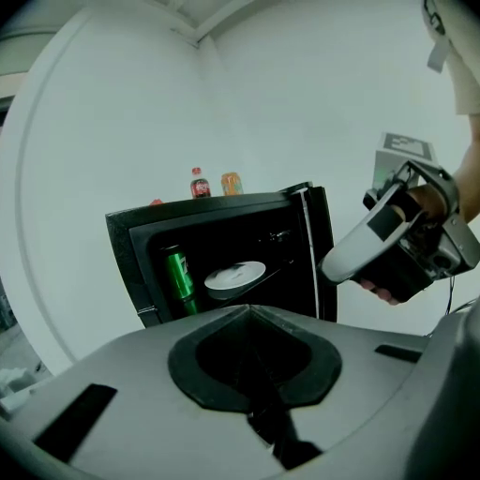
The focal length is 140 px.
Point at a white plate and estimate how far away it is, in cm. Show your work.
Pixel: (240, 274)
Edge pixels: (206, 286), (265, 266)
Size in pixels = sqrt((265 - 206)**2 + (286 - 266)**2) = 62 px
Actual size ~ 14.1 cm
Depth = focal length * actual size / size in pixels = 140 * 14.1 / 62 = 31.8 cm
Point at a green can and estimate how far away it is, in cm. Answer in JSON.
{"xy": [175, 263], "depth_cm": 26.5}
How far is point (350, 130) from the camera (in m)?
0.457
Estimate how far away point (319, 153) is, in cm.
55.6
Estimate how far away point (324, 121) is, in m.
0.498
